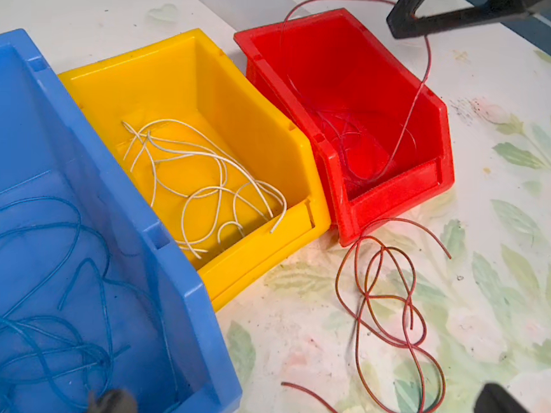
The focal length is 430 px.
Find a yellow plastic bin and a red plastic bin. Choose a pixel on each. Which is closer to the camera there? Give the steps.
Yellow plastic bin: at (178, 79), depth ≈ 35.3 cm
Red plastic bin: at (322, 68), depth ≈ 42.1 cm
Compare the depths: 35.3 < 42.1
Closer: yellow plastic bin
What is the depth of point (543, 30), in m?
0.601
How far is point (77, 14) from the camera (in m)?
0.452
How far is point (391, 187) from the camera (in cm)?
32.3
